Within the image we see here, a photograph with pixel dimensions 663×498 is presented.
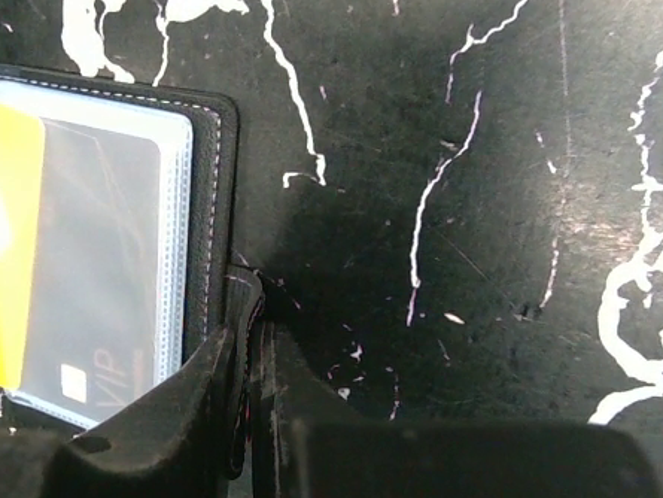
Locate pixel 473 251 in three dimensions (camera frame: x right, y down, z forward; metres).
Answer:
(0.031, 0.001, 0.131)

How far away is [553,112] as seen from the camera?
0.117m

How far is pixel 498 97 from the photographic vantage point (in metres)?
0.119

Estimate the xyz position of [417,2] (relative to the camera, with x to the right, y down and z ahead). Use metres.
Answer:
(0.016, -0.047, 0.116)

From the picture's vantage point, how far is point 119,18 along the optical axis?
131 millimetres

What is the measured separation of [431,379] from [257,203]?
6.0cm

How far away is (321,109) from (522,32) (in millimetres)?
42

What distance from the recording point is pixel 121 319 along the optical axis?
152 millimetres

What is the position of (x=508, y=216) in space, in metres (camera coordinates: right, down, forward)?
(0.037, -0.007, 0.126)

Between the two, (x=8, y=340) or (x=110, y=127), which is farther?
(x=8, y=340)

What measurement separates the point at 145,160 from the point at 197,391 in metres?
0.066

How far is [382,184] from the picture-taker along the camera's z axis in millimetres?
130

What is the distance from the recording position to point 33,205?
14.6 centimetres

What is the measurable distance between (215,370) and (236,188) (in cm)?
4.9

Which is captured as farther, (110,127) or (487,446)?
(110,127)

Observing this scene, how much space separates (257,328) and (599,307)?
78 mm

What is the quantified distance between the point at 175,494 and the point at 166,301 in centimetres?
9.4

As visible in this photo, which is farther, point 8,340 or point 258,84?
point 8,340

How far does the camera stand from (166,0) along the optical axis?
12.7 centimetres

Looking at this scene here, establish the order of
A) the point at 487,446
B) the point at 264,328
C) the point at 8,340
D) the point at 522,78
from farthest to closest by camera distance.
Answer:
the point at 8,340
the point at 264,328
the point at 522,78
the point at 487,446

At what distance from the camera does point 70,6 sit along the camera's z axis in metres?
0.132

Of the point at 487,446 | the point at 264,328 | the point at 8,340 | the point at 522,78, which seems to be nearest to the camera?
the point at 487,446

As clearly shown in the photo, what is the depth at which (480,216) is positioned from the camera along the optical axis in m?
0.128
